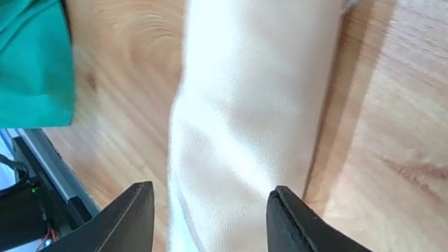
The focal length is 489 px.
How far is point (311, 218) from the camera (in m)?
0.111
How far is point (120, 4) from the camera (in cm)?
29.8
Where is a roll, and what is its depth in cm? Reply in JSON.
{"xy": [260, 62], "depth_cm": 16.3}
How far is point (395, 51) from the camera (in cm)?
15.3
